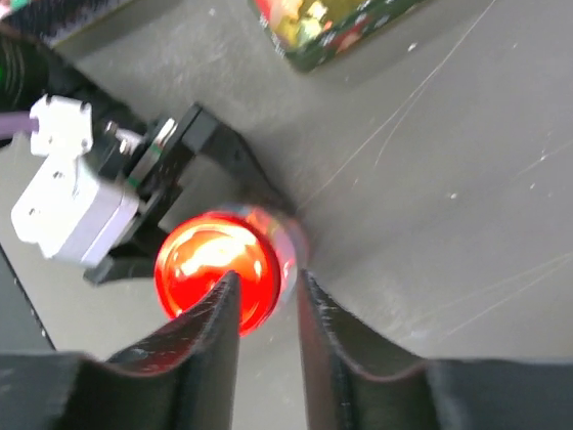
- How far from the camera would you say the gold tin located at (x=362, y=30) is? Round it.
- 29 centimeters
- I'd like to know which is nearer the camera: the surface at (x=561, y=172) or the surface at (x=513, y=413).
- the surface at (x=513, y=413)
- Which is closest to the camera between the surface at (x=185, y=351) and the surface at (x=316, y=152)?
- the surface at (x=185, y=351)
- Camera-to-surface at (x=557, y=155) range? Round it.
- 28 centimeters
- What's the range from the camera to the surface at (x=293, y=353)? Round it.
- 33 centimeters
